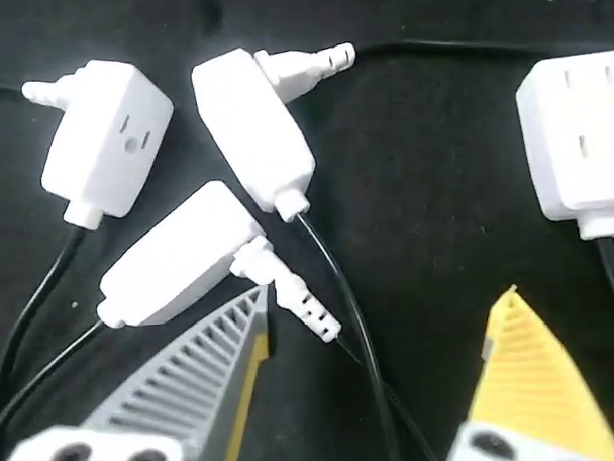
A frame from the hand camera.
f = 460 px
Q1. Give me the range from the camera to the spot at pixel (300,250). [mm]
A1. roughly 158 millimeters

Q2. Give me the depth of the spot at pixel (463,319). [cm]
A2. roughly 14.8 centimeters

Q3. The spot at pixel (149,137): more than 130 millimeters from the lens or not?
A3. yes

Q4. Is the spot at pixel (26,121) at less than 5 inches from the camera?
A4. no

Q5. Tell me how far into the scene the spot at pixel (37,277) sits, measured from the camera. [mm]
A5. roughly 167 millimeters

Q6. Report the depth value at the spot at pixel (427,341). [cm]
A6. roughly 14.8 centimeters

